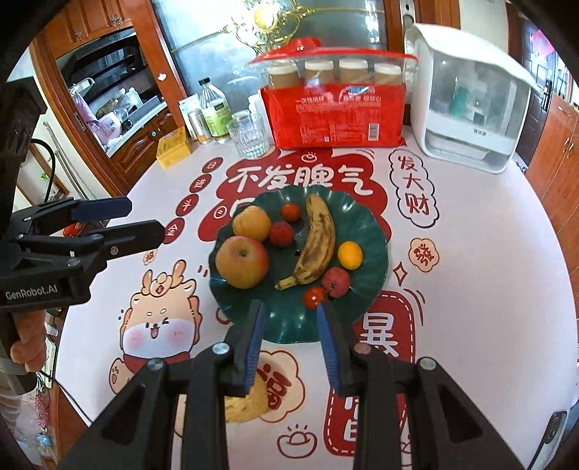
How far back from the lens is point x=172, y=136?
A: 14.3 in
B: 9.1 in
C: 22.6 in

C: 22.6 in

Estimate the distance between the camera and point x=187, y=170.
A: 19.8 in
B: 11.1 in

A: 19.8 in

Calculate the distance from point x=206, y=231 to point x=448, y=206.
A: 30.3 in
B: 16.8 in

B: 16.8 in

Is point x=328, y=346 further back in the scene than point x=141, y=119?
A: Yes
B: No

B: No

Give me the range from the camera to point x=448, y=206.
A: 25.3 in
B: 5.8 in
C: 12.1 in
D: 2.7 in

C: 12.1 in

Tell me how far into the scene point x=206, y=231 sits, measured from the camera.
A: 7.7 in
B: 27.2 in
C: 14.4 in

C: 14.4 in

Please compute the straight-line distance between point x=172, y=136 and point x=187, y=170.
A: 16.2 in
B: 31.6 in
C: 8.3 in

C: 8.3 in

